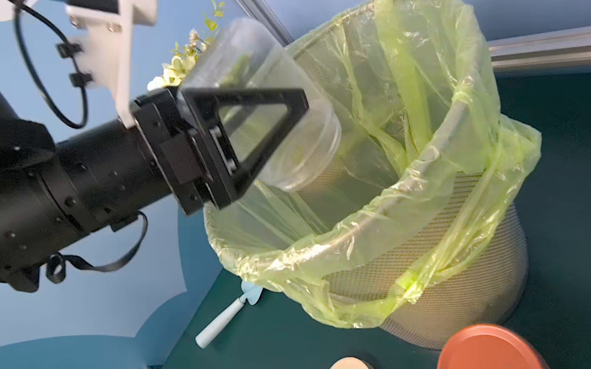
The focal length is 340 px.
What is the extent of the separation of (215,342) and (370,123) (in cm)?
48.8

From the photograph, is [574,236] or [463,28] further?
[574,236]

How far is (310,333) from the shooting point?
52.0 cm

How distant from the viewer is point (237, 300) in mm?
650

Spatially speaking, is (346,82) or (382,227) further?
(346,82)

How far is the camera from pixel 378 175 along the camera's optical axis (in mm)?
450

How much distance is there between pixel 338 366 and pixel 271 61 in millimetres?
372

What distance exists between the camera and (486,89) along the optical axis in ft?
0.654

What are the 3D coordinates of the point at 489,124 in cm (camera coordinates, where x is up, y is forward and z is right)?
(3.4, 20.1, 11.8)

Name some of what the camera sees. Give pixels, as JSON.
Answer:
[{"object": "clear jar", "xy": [249, 56]}]

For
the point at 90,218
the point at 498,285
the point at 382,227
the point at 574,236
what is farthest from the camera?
the point at 574,236

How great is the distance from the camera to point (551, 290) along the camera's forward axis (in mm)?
343

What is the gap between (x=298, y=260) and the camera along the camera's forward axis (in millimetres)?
199

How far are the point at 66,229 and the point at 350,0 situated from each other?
569 millimetres

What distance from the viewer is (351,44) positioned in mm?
366

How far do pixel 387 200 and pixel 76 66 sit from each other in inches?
7.50

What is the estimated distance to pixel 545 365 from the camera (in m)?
0.239

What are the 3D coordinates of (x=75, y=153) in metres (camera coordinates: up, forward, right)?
(0.016, 0.207, -0.124)
